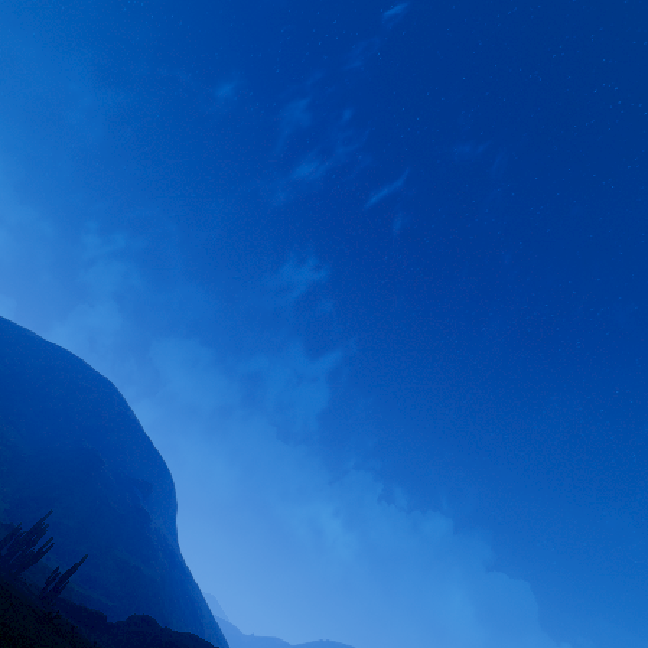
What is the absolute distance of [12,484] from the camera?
241 ft

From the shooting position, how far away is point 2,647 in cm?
928

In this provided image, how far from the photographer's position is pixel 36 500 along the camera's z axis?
7352cm

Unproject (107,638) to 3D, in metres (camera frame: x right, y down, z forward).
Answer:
(-18.92, 27.63, 39.29)

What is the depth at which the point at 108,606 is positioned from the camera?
212 feet

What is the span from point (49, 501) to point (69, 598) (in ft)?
90.5

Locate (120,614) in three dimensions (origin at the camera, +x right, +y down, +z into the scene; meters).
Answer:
(-29.37, 42.11, 65.07)

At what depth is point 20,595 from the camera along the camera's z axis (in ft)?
81.1

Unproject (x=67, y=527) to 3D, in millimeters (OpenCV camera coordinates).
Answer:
(-41012, 32737, 72835)

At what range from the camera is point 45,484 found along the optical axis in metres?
78.2

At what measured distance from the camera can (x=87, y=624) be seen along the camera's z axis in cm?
3868

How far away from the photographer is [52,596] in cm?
3323

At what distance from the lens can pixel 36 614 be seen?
2132 centimetres
